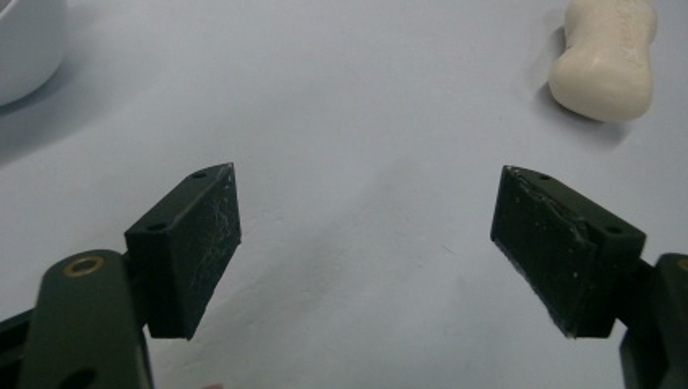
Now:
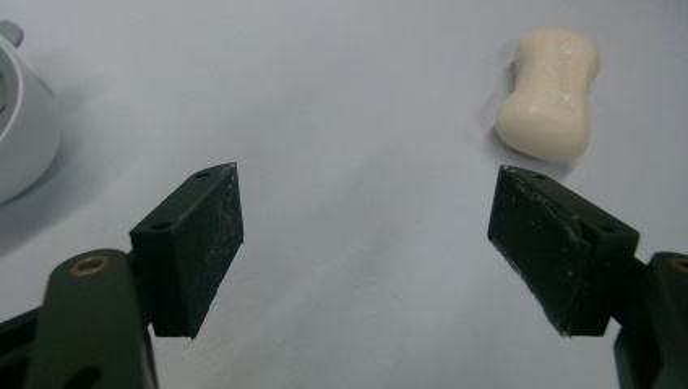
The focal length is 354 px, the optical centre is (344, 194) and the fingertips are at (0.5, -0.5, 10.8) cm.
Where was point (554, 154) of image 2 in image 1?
[612, 114]
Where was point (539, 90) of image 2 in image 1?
[601, 44]
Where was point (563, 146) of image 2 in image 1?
[624, 105]
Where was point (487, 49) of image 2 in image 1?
[531, 16]
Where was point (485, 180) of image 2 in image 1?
[532, 143]
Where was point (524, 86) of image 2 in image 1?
[583, 42]
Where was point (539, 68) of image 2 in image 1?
[599, 24]
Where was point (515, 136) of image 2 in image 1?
[570, 95]
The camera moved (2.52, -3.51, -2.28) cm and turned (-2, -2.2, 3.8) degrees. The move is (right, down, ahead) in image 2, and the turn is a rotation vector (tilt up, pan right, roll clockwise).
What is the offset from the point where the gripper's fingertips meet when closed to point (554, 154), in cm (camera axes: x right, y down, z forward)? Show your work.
Match in image 1: (612, 114)
Lens distortion: small
Without the rotation = (612, 114) rotated by (2, 2.2, -3.8) degrees = (630, 79)
Shift in x = 630 − 554 = 76 px
Pixels from centre = 630 − 344 = 286 px
Depth = (focal length × move right − pixels from centre × move ahead) / shift = (354 × 2.52 − 286 × (-2.28)) / 76 = (892.08 − (-652.08)) / 76 = 1544.16 / 76 = 20.3 cm
Right of the camera ≈ 12.2 cm
Down from the camera ≈ -2.3 cm
Offset = (right, down, depth) − fingertips = (12.2, -2.3, 20.3) − (0.5, -0.5, 10.8) = (11.7, -1.8, 9.5) cm
Between the fingers? no
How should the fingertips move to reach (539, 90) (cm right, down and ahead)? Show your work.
Match in image 1: (601, 44)
Lens distortion: small
Without the rotation = (601, 44) rotated by (2, 2.2, -3.8) degrees = (615, 6)
Shift in y = 6 − 90 = -84 px
Pixels from centre = 6 − 194 = -188 px
Depth = (focal length × move down − pixels from centre × move ahead) / shift = (354 × (-3.51) − (-188) × (-2.28)) / (-84) = (-1242.54 − 428.64) / (-84) = -1671.18 / (-84) = 19.9 cm
Right of the camera ≈ 11.1 cm
Down from the camera ≈ -6.0 cm
Offset = (right, down, depth) − fingertips = (11.1, -6.0, 19.9) − (0.5, -0.5, 10.8) = (10.6, -5.5, 9.1) cm
Between the fingers? no
